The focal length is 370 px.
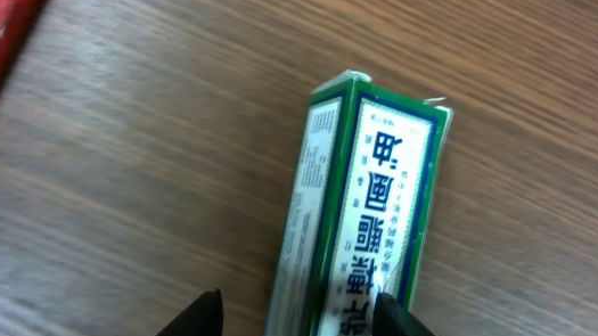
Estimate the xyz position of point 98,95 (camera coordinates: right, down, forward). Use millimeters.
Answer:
(-66, -24, 120)

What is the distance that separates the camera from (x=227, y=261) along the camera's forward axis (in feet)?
0.387

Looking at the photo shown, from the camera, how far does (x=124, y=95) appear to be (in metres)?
0.121

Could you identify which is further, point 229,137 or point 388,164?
point 229,137

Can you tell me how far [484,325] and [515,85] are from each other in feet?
0.276

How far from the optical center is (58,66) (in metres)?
0.120

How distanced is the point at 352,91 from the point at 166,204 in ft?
0.225

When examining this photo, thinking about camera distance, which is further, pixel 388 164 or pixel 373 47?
pixel 373 47

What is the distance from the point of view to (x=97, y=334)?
0.113 metres

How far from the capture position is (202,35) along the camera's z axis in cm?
12.5

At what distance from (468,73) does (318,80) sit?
54mm

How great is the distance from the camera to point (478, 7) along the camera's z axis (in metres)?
0.135

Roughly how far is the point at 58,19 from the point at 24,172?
0.052 m

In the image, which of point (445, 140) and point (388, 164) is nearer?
point (388, 164)

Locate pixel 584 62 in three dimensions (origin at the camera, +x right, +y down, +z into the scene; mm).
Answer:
(105, -39, 135)

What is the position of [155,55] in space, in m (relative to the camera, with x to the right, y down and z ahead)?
(-0.048, -0.038, 0.123)

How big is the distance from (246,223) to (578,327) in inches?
4.64

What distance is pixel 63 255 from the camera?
0.374ft

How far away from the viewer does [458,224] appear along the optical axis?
125 millimetres

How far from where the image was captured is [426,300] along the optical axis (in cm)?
12.1

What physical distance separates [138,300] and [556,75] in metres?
0.164
